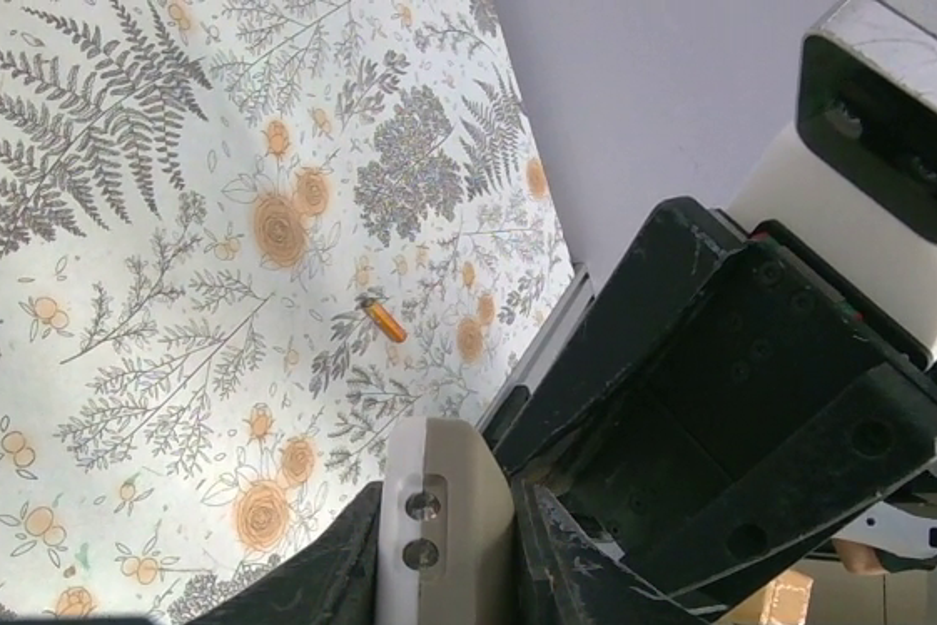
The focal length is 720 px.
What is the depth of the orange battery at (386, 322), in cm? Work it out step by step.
Physical size ~ 4.2 cm
Endpoints: (363, 299), (403, 340)
Size in the image = sqrt((403 - 363)**2 + (340 - 299)**2) = 57 px
Distance from the camera = focal length * physical size / size in the image = 720 * 4.2 / 57 = 53.1 cm
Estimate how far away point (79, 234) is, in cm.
33.2
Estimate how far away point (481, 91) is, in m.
0.642
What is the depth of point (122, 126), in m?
0.351
